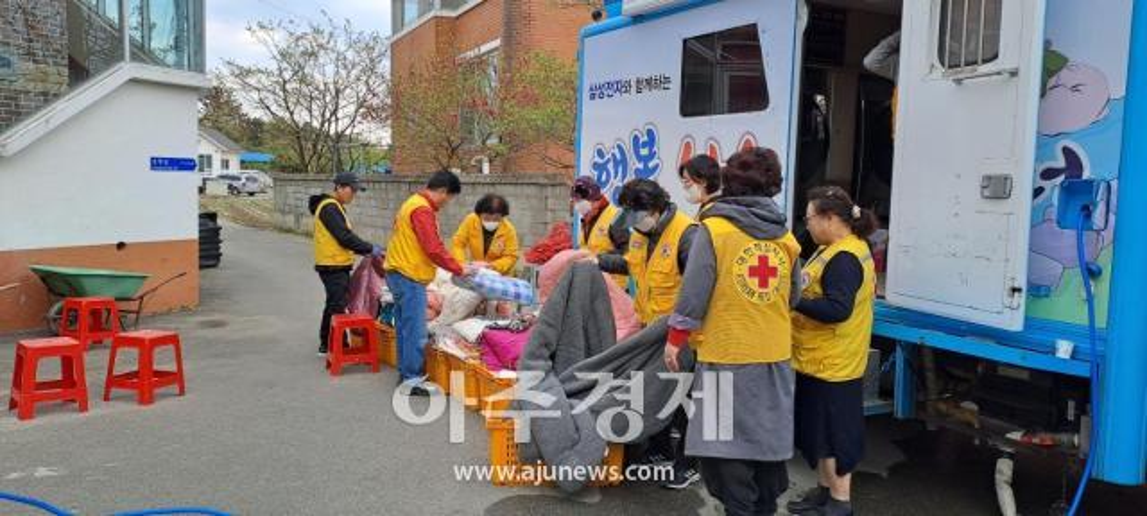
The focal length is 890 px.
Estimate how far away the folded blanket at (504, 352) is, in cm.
571.3
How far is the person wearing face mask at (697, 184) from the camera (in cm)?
419.1
